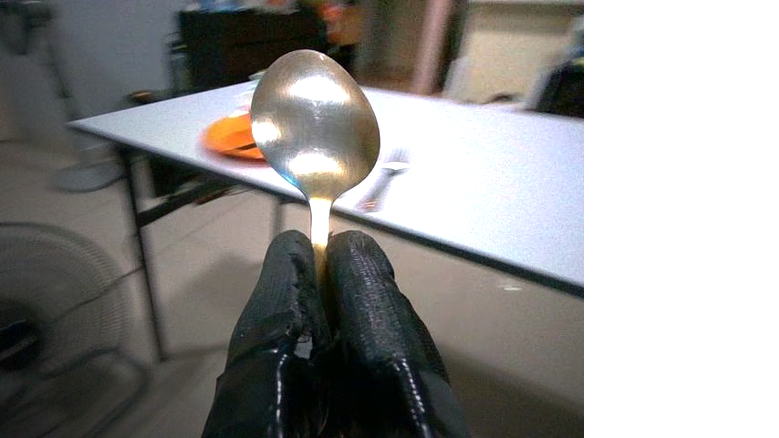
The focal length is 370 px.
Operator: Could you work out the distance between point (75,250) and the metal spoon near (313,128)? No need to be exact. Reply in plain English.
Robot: Roughly 81 centimeters in a straight line.
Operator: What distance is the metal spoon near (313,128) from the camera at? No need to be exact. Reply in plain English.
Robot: I'd estimate 12 centimeters.
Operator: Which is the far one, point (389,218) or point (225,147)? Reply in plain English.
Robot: Point (225,147), I'd say.
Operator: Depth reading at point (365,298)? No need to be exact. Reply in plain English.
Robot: I'd estimate 7 centimeters.
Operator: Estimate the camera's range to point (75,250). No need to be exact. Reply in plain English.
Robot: About 77 centimeters from the camera.
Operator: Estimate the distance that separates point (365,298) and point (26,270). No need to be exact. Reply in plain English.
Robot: Roughly 86 centimeters in a straight line.
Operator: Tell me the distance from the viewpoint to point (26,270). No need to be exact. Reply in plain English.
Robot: Roughly 73 centimeters.
